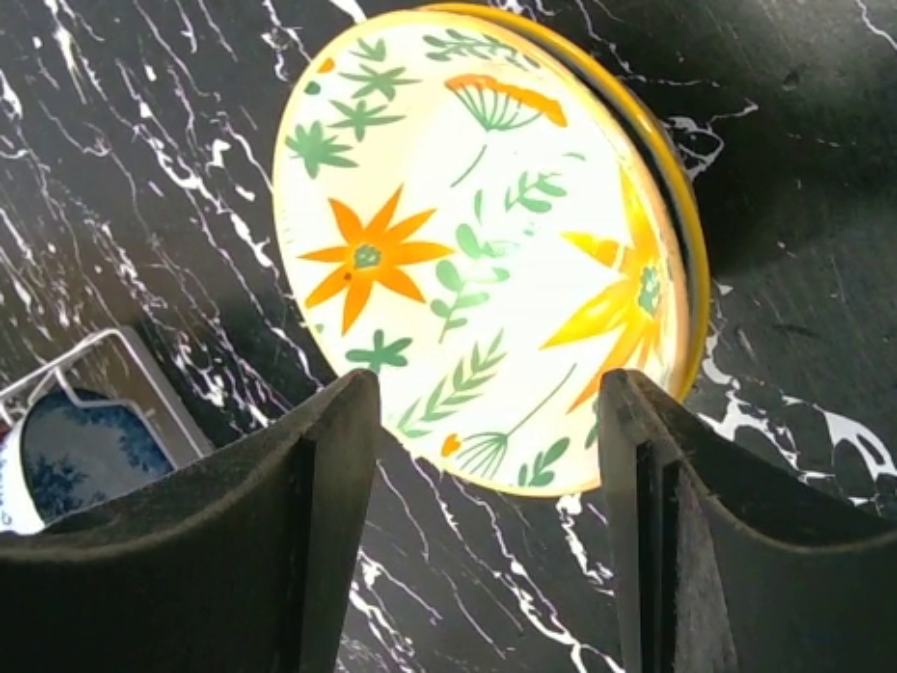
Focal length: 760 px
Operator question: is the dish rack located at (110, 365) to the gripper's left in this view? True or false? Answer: true
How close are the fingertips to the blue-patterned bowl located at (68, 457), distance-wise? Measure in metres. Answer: 0.368 m
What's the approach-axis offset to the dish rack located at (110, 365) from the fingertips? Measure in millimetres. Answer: 192 mm
